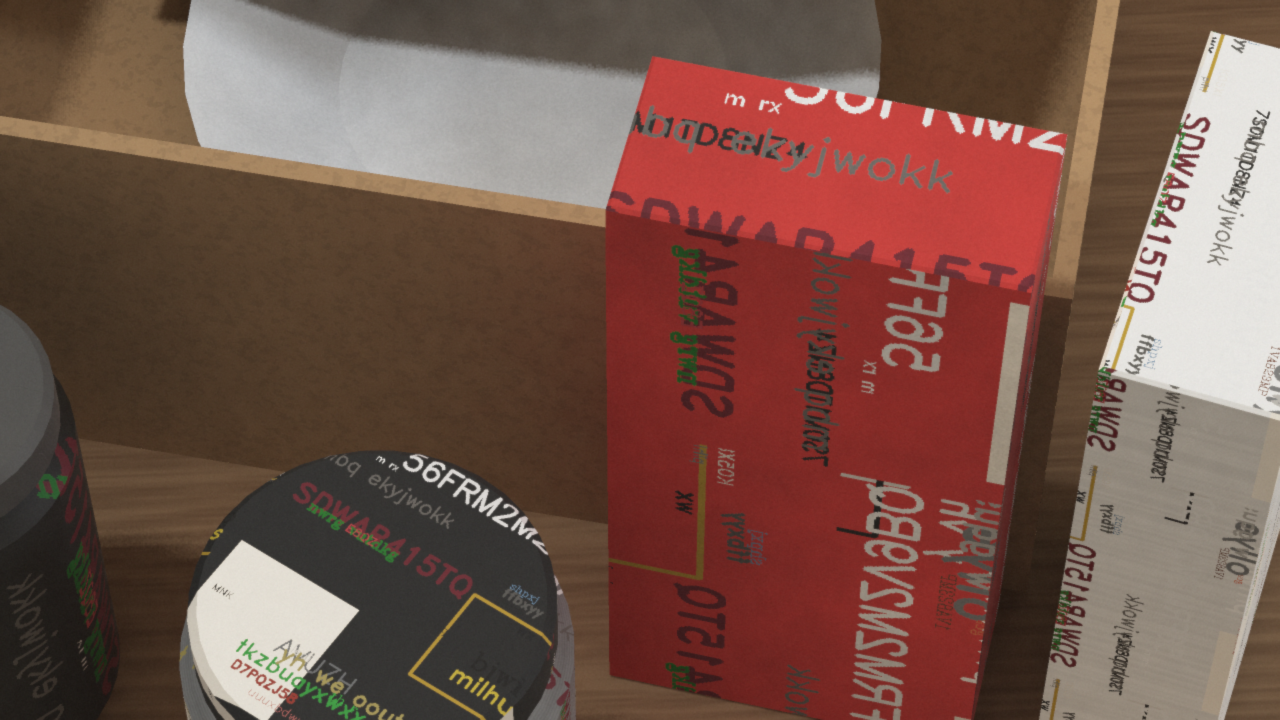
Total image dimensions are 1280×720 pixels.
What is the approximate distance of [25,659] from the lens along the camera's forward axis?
0.883 meters

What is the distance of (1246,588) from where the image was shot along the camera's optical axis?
0.822 m

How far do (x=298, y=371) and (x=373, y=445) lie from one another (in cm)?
3.1

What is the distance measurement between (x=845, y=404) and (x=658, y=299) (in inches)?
1.83

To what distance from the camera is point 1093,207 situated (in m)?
1.018

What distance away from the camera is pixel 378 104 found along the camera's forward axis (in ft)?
3.372

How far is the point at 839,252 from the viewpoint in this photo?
783 mm

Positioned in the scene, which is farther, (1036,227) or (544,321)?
(544,321)

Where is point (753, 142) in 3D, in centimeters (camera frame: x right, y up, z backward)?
(2.3, 4.3, -79.8)

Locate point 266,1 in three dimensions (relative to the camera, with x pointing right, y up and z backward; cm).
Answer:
(-9.6, 9.2, -103.4)

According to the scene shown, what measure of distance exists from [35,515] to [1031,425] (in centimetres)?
22.1

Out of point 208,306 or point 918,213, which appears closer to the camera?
point 918,213

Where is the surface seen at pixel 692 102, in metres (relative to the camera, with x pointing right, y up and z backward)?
(0.011, 0.052, -0.804)

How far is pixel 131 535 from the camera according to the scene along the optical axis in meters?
0.962

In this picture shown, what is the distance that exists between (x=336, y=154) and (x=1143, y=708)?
268 millimetres

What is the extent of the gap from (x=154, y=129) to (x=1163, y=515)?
1.082 ft

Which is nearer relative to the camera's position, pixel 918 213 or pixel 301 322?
pixel 918 213

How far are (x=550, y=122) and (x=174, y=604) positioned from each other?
16.5cm

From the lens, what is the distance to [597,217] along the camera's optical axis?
0.867 m

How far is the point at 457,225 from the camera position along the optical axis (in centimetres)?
87.5

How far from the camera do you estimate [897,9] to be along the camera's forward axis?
1.051m
